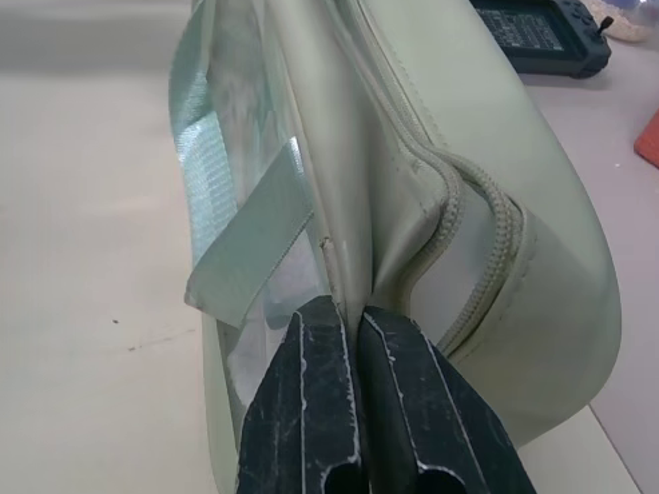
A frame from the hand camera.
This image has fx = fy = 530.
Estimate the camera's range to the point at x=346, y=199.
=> About 100 millimetres.
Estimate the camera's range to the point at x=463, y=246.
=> About 99 millimetres.
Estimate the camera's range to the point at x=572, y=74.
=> About 490 millimetres.
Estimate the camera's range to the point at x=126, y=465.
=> About 206 millimetres.
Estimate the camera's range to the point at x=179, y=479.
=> About 208 millimetres.
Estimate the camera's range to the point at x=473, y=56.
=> About 147 millimetres.
